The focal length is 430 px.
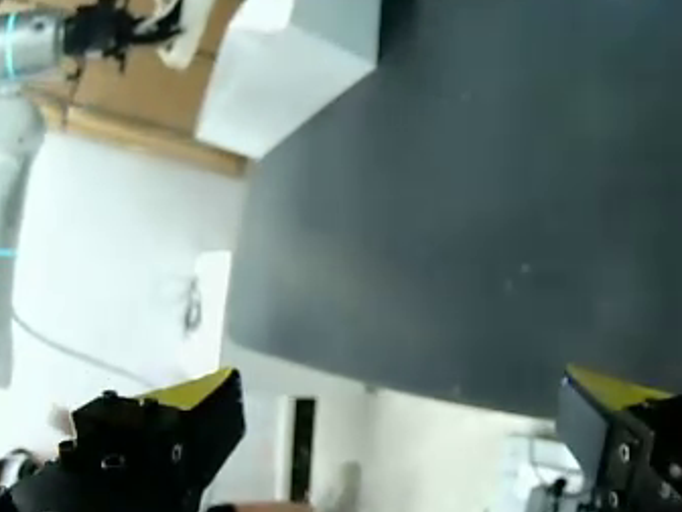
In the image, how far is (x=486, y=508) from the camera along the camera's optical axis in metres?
1.07

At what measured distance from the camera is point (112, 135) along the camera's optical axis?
4.462 feet

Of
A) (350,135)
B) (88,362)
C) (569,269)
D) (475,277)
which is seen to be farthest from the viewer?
(88,362)

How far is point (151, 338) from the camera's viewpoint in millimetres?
1513

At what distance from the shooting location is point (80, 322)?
1369 mm

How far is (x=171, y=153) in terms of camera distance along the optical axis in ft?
4.91

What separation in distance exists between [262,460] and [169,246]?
1.01m

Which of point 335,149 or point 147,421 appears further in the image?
point 335,149

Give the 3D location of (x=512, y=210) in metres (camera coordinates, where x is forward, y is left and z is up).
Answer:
(0.326, -0.137, 0.036)

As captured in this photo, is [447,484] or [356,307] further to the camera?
[447,484]

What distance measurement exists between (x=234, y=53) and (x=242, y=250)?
16.43 inches

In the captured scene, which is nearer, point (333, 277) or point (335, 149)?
point (333, 277)

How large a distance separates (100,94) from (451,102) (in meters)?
1.39

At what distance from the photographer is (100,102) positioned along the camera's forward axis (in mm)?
1292

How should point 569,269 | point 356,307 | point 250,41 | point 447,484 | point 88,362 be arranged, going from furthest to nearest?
point 88,362, point 447,484, point 250,41, point 356,307, point 569,269

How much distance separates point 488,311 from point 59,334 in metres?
1.55

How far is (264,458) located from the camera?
178.1 centimetres

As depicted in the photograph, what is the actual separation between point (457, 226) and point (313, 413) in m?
1.70

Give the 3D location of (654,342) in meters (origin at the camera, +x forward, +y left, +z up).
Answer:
(0.212, -0.191, -0.058)

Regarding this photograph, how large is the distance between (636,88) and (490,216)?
162 mm

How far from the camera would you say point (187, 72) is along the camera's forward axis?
1.46 m

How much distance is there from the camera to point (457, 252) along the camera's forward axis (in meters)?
0.37

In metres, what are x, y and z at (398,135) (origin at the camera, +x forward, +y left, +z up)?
(0.475, -0.064, 0.138)
